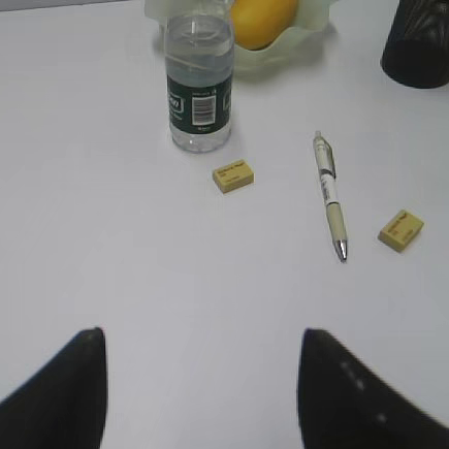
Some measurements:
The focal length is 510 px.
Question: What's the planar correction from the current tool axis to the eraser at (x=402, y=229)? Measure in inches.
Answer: Right by 6.5 in, down by 3.0 in

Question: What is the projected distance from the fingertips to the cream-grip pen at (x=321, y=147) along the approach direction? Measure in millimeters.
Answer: 369 mm

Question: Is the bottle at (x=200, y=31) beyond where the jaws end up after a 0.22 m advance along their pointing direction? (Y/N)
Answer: Y

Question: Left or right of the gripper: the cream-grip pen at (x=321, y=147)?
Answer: Right

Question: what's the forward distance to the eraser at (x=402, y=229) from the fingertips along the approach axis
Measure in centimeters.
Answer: 28.3 cm

